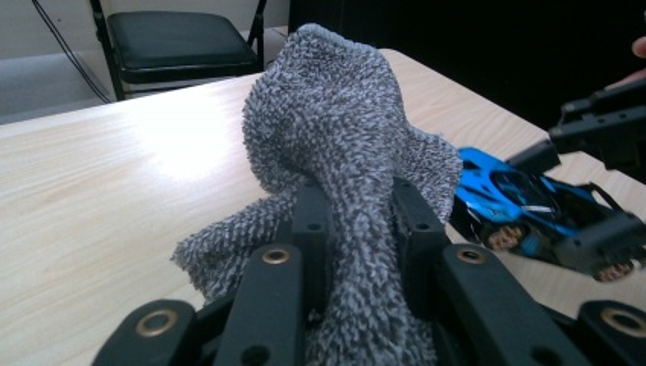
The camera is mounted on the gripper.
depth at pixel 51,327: 18 cm.
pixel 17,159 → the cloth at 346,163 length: 30 cm.
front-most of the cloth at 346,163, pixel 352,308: Pixel 352,308.
